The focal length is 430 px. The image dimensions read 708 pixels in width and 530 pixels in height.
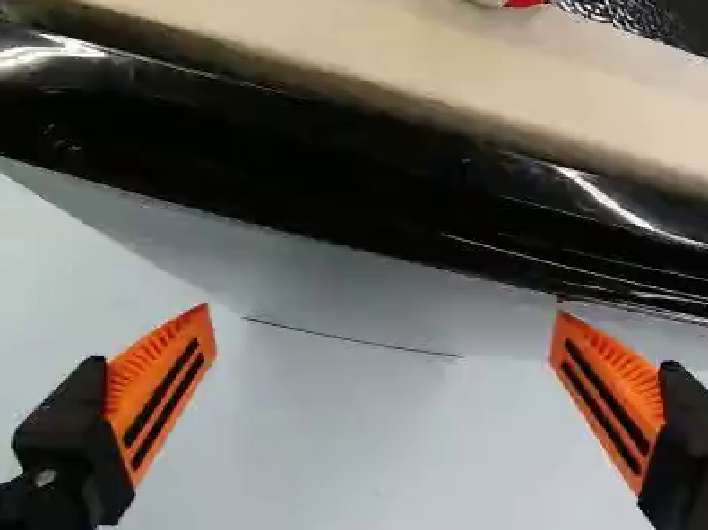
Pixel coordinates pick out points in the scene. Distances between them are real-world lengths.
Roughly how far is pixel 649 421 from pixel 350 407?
81.6 cm

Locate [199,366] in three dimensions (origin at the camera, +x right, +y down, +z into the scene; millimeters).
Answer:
(-59, 38, 172)

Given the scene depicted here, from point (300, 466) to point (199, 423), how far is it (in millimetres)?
207

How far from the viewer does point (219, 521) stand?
2.709ft

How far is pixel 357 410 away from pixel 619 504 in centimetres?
61.0

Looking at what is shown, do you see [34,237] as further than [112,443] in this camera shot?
Yes

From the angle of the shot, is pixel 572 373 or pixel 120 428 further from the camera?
pixel 572 373

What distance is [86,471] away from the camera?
0.384 feet

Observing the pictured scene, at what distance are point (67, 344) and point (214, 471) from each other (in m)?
0.362

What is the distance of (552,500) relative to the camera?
907mm

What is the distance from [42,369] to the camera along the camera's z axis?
2.742 ft

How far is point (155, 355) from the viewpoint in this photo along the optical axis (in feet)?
0.490

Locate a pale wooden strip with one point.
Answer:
(336,2)

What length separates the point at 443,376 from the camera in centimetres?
92.6

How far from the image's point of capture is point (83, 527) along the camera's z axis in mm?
101

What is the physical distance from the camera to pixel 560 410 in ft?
3.100

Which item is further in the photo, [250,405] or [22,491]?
[250,405]

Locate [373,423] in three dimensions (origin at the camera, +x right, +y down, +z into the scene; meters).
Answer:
(0.042, 0.317, 0.890)
